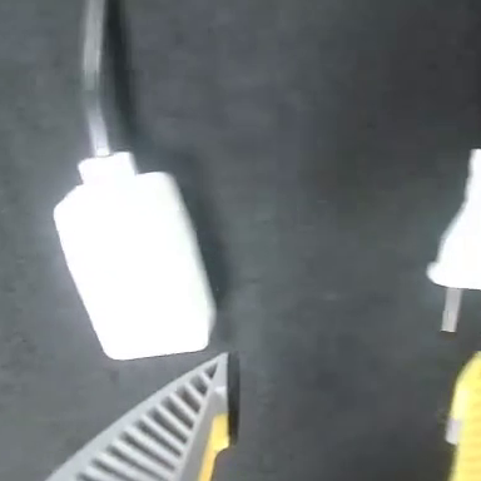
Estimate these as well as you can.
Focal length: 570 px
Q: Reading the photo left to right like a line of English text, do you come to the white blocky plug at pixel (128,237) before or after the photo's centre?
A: Before
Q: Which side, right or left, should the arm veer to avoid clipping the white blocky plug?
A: Right
